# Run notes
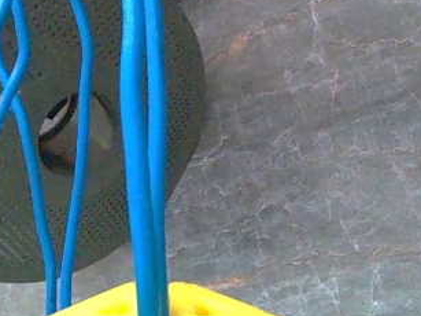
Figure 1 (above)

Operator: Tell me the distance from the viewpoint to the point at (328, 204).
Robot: Approx. 12.9 inches
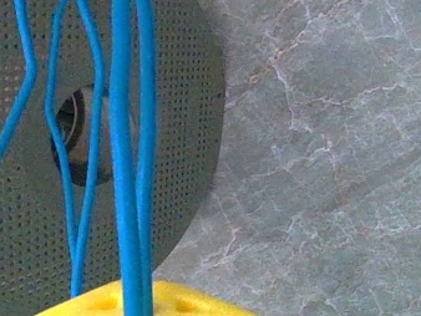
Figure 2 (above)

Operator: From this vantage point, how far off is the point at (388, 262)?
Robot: Approx. 10.3 inches
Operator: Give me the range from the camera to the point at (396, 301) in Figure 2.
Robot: Approx. 10.3 inches
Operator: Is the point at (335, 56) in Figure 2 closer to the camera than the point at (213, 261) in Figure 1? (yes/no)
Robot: Yes
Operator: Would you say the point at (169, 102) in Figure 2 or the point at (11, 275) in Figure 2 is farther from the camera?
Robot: The point at (169, 102) in Figure 2
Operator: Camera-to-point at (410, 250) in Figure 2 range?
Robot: Approx. 10.0 inches
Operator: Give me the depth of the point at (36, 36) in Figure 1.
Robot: Approx. 10.6 inches
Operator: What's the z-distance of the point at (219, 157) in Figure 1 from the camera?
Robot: Approx. 15.0 inches
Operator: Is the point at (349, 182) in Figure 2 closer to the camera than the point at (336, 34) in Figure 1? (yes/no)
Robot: Yes
